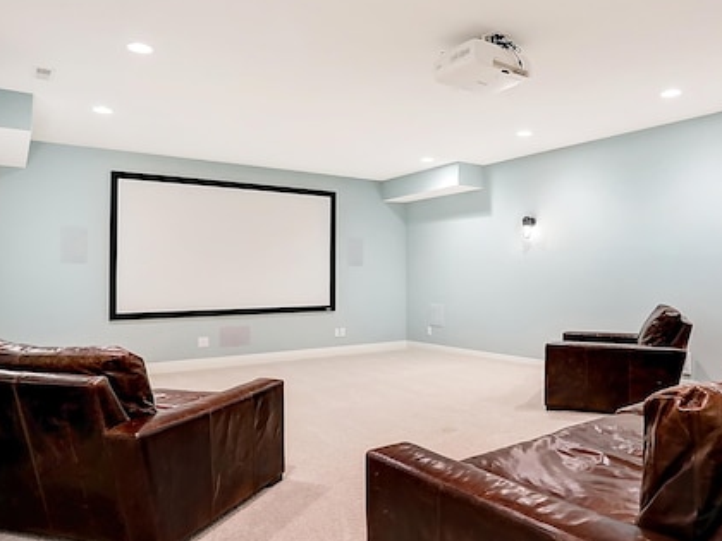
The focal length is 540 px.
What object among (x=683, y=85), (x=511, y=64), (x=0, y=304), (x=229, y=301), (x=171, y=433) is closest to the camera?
(x=171, y=433)

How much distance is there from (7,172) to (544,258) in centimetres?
590

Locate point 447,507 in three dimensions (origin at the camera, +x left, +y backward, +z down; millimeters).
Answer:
(-238, -1422, 645)

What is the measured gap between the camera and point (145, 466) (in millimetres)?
2180

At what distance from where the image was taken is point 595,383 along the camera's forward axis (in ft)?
13.7

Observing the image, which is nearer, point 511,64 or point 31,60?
point 511,64

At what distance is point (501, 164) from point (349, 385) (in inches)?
138

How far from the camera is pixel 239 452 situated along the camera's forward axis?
2.69 meters

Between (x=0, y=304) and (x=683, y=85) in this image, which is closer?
(x=683, y=85)

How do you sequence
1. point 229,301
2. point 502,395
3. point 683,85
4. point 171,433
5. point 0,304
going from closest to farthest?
point 171,433 < point 683,85 < point 502,395 < point 0,304 < point 229,301

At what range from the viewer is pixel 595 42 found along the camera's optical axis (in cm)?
328

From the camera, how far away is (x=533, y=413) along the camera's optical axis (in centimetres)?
429

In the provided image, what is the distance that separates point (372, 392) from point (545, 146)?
3419 mm

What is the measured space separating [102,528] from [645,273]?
5.00 m

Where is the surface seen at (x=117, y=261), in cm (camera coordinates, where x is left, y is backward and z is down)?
(275, -663, -9)

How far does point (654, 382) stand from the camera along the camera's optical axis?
392 centimetres

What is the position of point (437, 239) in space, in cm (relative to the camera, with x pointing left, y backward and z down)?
(-117, -795, -46)

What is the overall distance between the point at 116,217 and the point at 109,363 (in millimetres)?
4698

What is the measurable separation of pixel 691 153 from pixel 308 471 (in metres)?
4.44

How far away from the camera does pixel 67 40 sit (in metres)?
3.67

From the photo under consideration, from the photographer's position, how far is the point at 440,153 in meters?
6.45

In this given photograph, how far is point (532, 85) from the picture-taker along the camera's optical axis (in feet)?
13.4

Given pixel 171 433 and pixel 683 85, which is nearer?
pixel 171 433
